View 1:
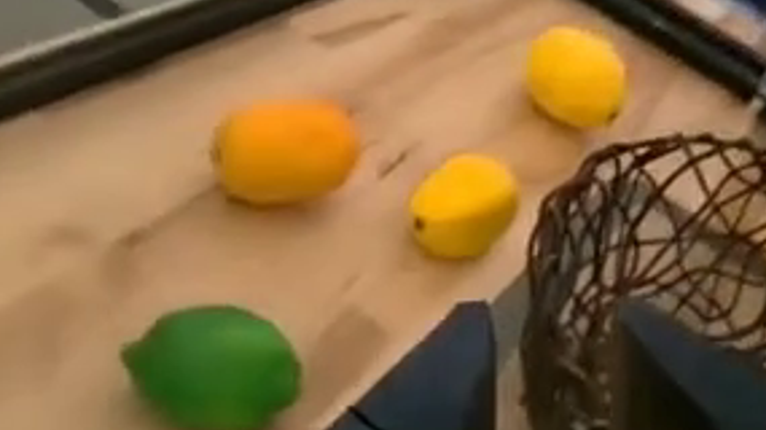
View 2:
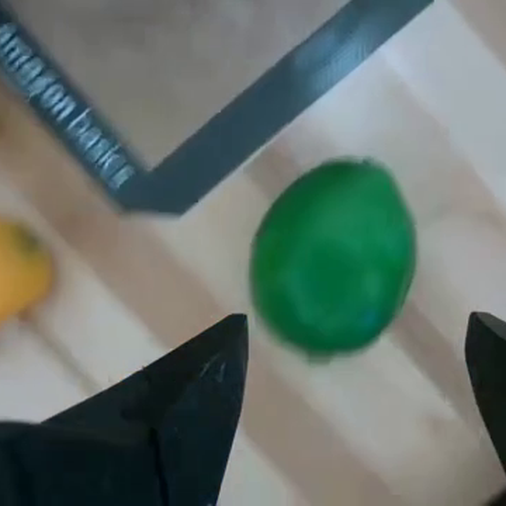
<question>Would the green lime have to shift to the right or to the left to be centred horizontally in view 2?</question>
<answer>Left</answer>
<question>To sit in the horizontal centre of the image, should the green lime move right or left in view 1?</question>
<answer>Right</answer>
